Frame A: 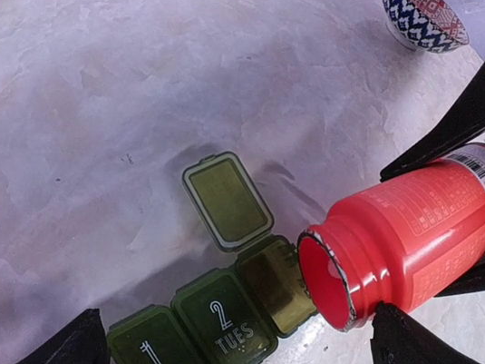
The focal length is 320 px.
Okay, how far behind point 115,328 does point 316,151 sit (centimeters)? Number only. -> 9.3
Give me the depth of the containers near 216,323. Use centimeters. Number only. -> 11.2
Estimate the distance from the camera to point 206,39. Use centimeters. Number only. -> 20.0
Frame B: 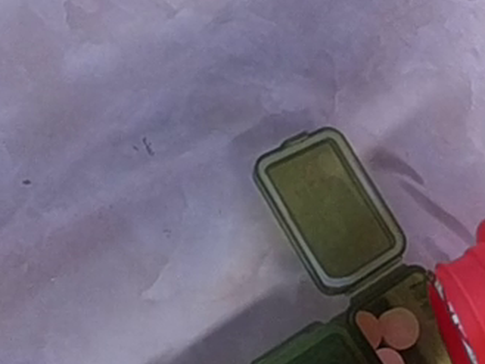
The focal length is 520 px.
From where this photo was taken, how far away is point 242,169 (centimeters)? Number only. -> 15.5
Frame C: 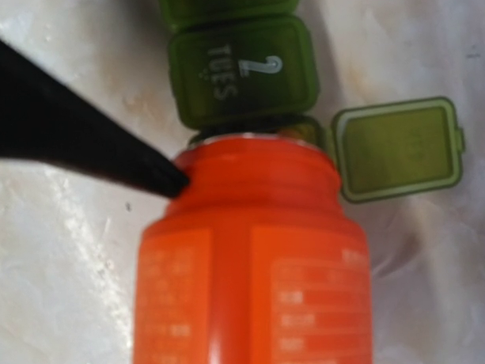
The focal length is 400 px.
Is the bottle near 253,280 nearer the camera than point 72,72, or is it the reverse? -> bottle near 253,280
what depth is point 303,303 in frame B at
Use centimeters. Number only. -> 14.2
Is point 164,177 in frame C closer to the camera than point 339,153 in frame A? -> Yes.
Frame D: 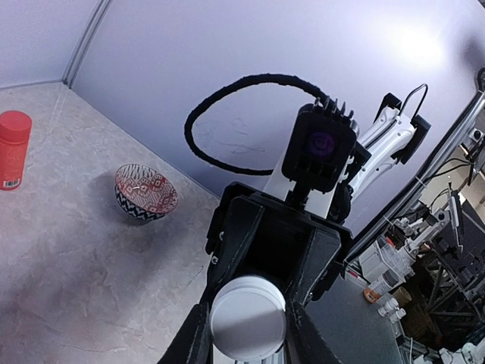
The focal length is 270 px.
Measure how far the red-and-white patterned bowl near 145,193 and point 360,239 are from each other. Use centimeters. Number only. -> 60.8
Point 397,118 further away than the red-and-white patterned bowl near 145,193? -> No.
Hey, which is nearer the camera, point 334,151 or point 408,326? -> point 334,151
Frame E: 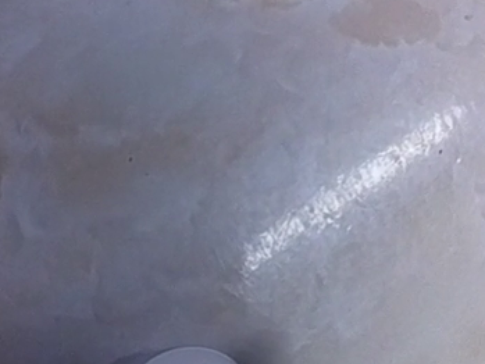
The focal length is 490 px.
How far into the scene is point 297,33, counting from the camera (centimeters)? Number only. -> 10.3
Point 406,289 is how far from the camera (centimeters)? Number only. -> 11.7
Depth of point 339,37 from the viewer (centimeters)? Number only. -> 10.6
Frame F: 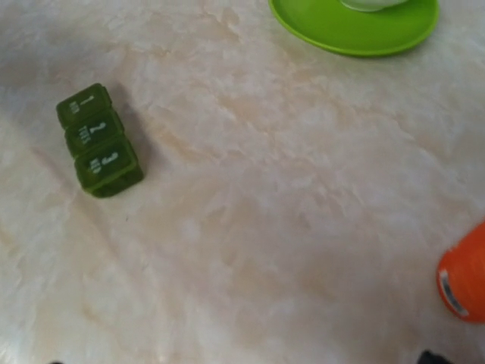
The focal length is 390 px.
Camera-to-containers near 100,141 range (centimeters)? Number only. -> 25.9
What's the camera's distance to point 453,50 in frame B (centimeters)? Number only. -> 19.6
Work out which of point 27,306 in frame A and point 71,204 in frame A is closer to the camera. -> point 27,306 in frame A
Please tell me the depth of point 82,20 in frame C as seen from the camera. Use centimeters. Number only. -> 13.1
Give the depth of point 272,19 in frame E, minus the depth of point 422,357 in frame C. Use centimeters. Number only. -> -4.6
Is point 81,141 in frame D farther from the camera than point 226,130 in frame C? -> Yes.
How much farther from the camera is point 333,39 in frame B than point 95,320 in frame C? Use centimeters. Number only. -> 4.3
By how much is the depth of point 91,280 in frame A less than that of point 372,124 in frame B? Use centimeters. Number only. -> 4.9
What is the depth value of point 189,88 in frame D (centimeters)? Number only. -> 66.1
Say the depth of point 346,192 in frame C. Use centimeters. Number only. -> 12.0
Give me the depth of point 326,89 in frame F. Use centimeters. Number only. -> 29.0
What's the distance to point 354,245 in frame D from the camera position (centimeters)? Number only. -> 74.4
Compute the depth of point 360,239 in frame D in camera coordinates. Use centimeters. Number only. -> 73.2
